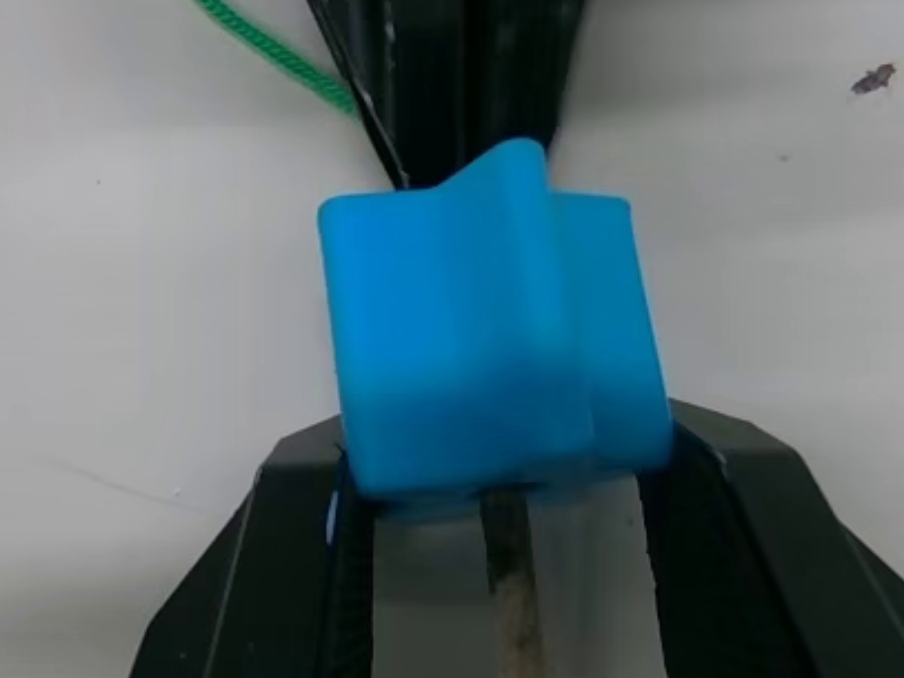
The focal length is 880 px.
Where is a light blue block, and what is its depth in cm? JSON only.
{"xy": [485, 343], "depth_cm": 7.6}
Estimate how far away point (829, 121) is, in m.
0.120
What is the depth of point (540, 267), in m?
0.074
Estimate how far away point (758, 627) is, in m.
0.064
